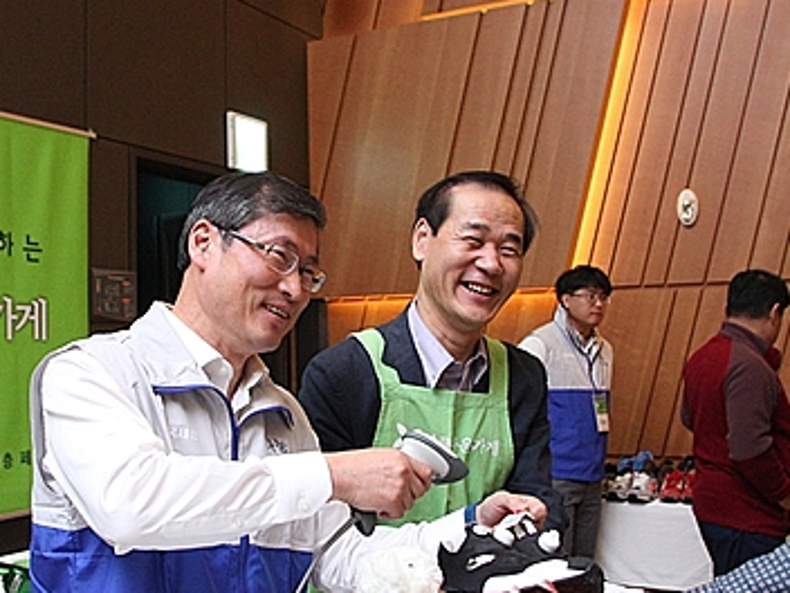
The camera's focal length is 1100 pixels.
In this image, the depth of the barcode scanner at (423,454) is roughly 1.7 meters.
